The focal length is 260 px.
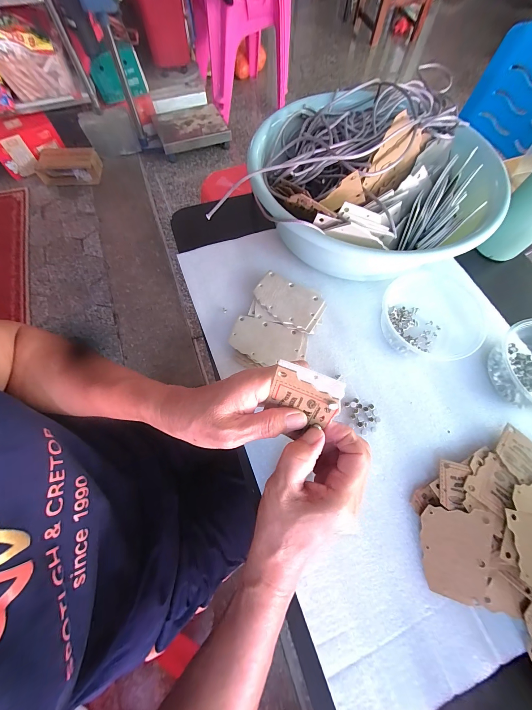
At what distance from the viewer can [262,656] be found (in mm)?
191

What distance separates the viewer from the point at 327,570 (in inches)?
9.41

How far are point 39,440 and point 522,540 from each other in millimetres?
419

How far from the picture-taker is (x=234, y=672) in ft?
0.611

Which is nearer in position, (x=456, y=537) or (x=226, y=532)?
(x=456, y=537)

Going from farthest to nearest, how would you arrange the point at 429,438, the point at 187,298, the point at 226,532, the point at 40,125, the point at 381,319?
the point at 40,125
the point at 187,298
the point at 226,532
the point at 381,319
the point at 429,438

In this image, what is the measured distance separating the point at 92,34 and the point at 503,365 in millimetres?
2005

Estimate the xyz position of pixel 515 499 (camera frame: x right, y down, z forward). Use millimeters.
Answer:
(237, 137, 247)

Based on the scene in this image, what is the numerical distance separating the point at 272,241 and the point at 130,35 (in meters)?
2.088

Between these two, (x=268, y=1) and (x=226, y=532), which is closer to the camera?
(x=226, y=532)

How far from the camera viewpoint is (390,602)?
0.232 metres

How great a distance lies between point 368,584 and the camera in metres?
0.237

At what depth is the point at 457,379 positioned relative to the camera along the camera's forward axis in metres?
0.312

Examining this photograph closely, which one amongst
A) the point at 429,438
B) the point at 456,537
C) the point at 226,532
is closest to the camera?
the point at 456,537

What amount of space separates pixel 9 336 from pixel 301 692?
45.02 inches

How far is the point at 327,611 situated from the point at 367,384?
21.7 centimetres

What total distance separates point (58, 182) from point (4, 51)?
19.43 inches

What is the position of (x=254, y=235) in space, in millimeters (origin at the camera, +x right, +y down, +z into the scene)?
(-17, -178, 388)

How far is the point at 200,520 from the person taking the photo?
0.397 meters

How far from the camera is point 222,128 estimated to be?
5.082 ft

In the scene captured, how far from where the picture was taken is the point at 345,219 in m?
0.266

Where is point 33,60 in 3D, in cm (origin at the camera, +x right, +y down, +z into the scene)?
(-108.3, -136.9, 121.2)

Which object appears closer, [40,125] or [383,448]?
[383,448]
